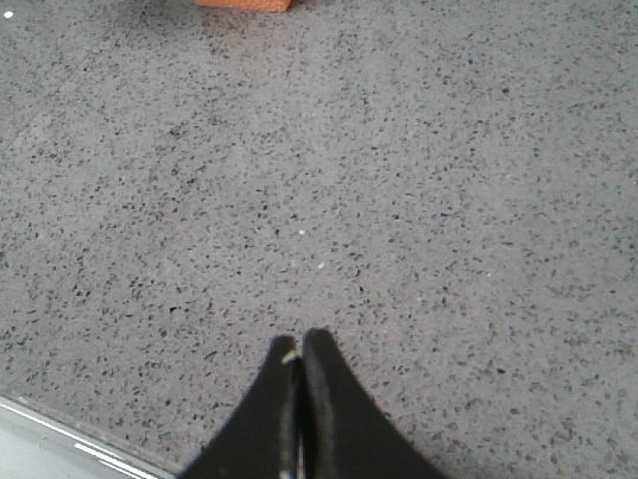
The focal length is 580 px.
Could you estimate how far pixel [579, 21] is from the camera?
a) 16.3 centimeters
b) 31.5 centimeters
b
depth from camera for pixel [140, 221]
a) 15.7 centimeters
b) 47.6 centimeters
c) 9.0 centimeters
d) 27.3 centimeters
d
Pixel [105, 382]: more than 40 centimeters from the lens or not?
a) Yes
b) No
b
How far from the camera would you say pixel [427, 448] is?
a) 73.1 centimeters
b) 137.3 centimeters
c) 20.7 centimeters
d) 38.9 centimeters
c
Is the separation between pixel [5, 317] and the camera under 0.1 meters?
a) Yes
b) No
b
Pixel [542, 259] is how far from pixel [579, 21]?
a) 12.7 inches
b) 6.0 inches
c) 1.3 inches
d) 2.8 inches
b
